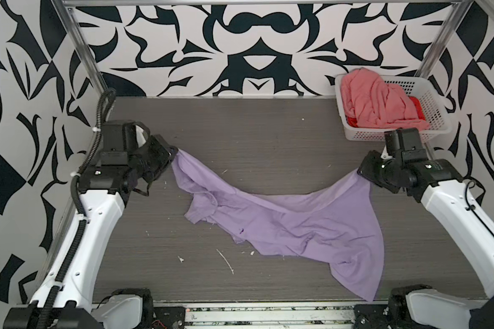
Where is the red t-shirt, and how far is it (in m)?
(351, 121), 1.128 m
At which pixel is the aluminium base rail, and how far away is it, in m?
(272, 323), 0.764 m
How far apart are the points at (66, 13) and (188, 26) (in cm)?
36.8
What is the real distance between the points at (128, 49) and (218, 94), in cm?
36.5
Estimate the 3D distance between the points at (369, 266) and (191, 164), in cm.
53.4
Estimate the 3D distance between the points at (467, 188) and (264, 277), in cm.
52.0
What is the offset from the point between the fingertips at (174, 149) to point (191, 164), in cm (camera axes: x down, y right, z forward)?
4.2, 3.7, 3.4
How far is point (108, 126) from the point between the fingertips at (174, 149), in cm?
23.8
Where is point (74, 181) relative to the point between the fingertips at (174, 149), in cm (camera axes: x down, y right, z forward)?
3.9, -11.5, -25.4
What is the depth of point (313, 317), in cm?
76.4
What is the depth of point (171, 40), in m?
1.093
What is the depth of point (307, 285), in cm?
81.0
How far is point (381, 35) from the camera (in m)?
1.072
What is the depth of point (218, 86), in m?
1.241
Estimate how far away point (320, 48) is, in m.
1.112
